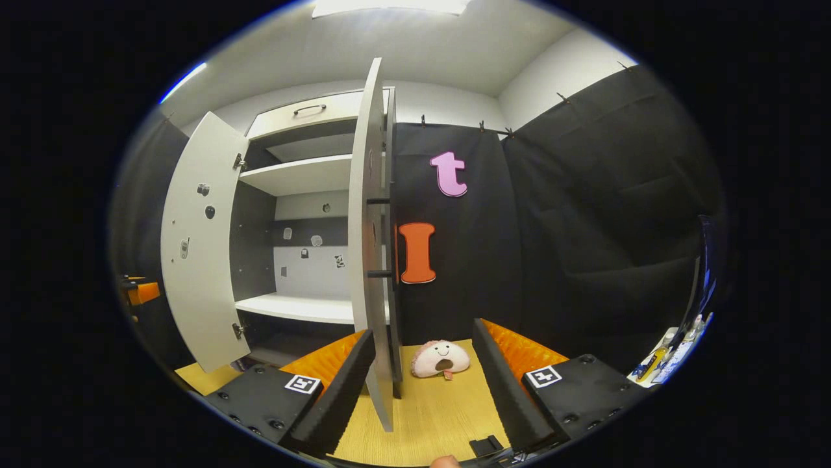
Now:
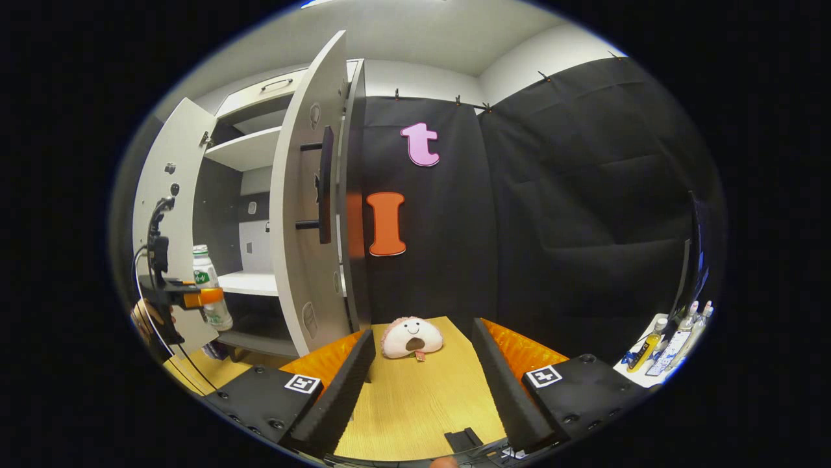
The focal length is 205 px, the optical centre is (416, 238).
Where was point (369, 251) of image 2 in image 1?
[401, 279]
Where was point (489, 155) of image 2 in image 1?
[514, 183]
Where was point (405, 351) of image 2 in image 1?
[434, 370]
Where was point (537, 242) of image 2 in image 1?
[560, 267]
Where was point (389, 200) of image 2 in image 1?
[421, 231]
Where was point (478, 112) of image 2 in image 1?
[501, 137]
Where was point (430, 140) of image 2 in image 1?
[457, 170]
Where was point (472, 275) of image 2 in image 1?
[499, 300]
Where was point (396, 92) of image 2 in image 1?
[422, 118]
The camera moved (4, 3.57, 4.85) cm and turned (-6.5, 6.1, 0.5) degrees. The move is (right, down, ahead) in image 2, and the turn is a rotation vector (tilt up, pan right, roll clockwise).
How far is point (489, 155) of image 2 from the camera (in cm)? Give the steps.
Same point in image 1: (514, 183)
Lens distortion: too large to triangulate
Depth by eye ≈ 100.4 cm
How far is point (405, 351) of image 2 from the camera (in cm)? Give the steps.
Same point in image 1: (434, 370)
Lens distortion: too large to triangulate
Depth by eye ≈ 56.7 cm
